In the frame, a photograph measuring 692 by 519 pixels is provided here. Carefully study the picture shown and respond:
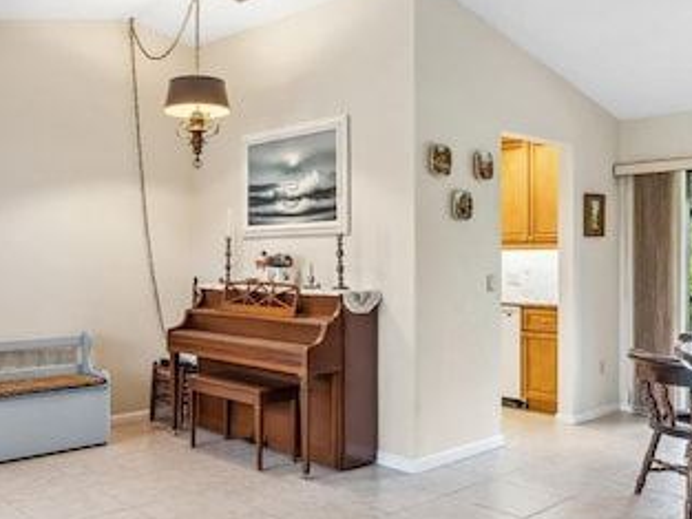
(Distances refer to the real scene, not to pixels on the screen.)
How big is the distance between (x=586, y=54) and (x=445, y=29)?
127 cm

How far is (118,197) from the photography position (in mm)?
5471

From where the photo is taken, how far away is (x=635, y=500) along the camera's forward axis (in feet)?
13.4

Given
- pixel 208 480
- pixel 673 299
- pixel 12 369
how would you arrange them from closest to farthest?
pixel 208 480
pixel 12 369
pixel 673 299

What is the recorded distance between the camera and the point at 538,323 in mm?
6275

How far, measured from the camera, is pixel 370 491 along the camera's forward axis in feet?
13.3

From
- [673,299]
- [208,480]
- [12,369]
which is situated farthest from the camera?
[673,299]

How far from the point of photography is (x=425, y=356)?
4525 mm

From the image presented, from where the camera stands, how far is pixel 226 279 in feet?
16.9

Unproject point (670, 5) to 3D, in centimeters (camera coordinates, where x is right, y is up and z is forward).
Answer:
(190, 151, 466)

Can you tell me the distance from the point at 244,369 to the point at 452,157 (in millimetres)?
2025

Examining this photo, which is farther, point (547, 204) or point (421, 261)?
point (547, 204)

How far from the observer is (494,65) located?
513cm

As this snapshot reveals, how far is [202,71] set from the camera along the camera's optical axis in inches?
233

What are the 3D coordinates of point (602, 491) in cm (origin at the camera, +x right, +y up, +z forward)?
(139, -128, 422)

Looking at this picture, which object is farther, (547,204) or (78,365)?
(547,204)

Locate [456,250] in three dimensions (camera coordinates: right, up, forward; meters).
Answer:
(0.68, 0.05, 4.79)

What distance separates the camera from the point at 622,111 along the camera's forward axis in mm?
6290

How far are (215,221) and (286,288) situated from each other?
128cm

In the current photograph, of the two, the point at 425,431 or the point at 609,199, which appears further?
the point at 609,199

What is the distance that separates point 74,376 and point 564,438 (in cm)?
355

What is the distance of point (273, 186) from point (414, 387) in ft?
5.94

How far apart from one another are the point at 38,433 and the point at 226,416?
1.30m
